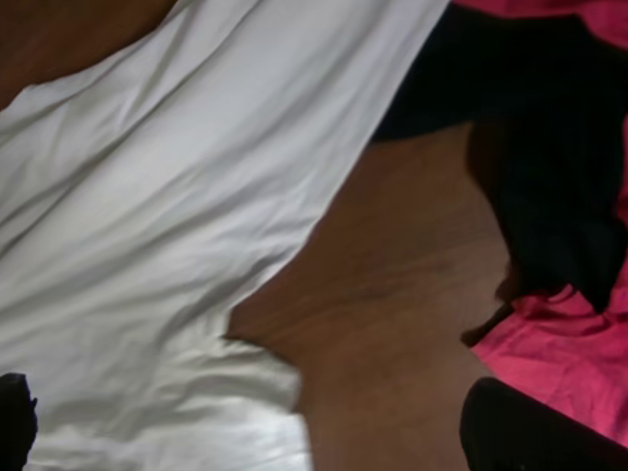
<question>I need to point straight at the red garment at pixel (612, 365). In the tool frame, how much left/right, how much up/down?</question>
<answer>right: 241 mm / down: 137 mm</answer>
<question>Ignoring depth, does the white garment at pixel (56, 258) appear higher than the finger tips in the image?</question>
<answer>yes</answer>
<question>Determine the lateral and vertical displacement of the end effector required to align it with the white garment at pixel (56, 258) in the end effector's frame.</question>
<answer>left: 177 mm / down: 128 mm</answer>
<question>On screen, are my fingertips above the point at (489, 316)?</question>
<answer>no</answer>
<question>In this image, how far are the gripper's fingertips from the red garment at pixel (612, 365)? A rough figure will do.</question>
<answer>325 mm</answer>
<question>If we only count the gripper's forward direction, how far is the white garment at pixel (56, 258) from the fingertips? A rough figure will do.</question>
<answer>303 mm</answer>
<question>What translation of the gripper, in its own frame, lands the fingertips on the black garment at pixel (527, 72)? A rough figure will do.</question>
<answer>right: 180 mm / up: 40 mm / forward: 245 mm</answer>
